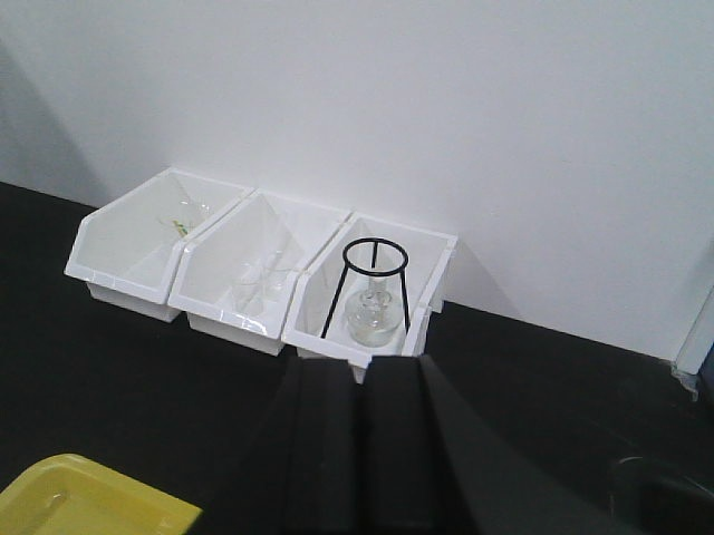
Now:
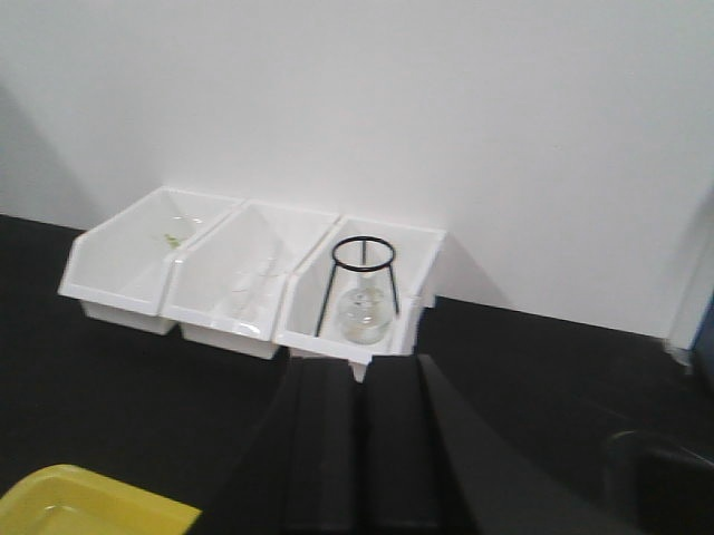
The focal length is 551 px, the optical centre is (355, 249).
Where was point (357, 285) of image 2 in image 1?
[367, 287]
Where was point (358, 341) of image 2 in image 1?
[364, 343]
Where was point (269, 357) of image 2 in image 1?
[275, 353]
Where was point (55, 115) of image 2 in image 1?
[68, 88]
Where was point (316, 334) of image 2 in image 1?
[323, 335]
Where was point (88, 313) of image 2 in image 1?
[94, 295]
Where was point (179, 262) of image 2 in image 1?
[187, 251]
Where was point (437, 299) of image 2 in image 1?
[445, 304]
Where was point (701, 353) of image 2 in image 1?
[707, 380]
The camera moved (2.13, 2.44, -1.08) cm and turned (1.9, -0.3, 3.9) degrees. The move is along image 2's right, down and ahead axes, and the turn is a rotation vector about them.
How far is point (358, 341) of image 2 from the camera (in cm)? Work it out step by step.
In image 1: (364, 343)
Lens distortion: small
With the camera's turn undone = (364, 343) rotated by (-1.9, 0.3, -3.9) degrees = (374, 361)
Shift in y = 361 - 341 = 20 px
Pixels from centre = 361 - 249 = 112 px
Depth = (focal length × move down - pixels from centre × move ahead) / shift = (551 × 2.44 - 112 × (-1.08)) / 20 = (1344.44 - (-120.96)) / 20 = 1465.4 / 20 = 73.3 cm
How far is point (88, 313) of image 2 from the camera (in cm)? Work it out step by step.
In image 1: (94, 295)
Lens distortion: small
With the camera's turn undone = (94, 295) rotated by (-1.9, 0.3, -3.9) degrees = (101, 331)
Shift in y = 331 - 313 = 18 px
Pixels from centre = 331 - 249 = 82 px
Depth = (focal length × move down - pixels from centre × move ahead) / shift = (551 × 2.44 - 82 × (-1.08)) / 18 = (1344.44 - (-88.56)) / 18 = 1433 / 18 = 79.6 cm
